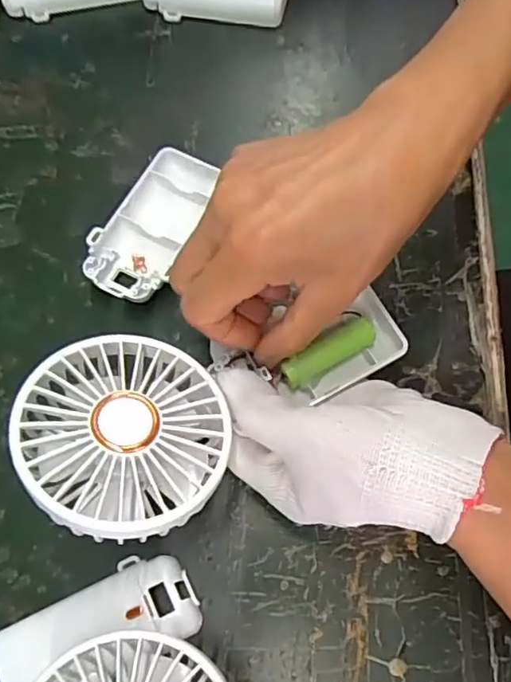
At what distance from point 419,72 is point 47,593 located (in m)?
0.28

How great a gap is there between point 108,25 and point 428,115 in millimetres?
286

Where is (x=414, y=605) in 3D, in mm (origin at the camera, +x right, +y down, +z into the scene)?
(76, 127, 255)

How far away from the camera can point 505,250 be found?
124.4 cm

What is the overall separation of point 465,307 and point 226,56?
22.9 centimetres

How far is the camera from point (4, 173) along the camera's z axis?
1.270 feet

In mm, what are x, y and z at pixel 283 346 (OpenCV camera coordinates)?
(13, 5, 264)

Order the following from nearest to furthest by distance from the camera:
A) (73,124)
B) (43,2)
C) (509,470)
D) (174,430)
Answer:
(509,470) → (174,430) → (73,124) → (43,2)

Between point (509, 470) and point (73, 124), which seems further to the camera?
point (73, 124)

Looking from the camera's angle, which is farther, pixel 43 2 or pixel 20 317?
pixel 43 2

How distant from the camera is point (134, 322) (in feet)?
1.10

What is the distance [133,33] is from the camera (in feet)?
1.42

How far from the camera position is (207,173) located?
36.2cm

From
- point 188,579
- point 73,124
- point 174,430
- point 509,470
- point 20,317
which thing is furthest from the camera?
point 73,124

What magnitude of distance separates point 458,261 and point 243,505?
181mm

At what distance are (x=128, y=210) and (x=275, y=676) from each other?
261 mm

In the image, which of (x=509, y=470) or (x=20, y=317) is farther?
(x=20, y=317)

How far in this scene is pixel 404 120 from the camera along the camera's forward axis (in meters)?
0.24

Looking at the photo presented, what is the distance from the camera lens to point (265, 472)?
0.837 ft

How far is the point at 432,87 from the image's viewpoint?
0.25m

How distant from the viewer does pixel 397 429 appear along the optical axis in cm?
22.0

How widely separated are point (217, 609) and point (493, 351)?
0.20 m

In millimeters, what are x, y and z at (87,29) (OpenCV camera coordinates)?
(-111, -200, 437)
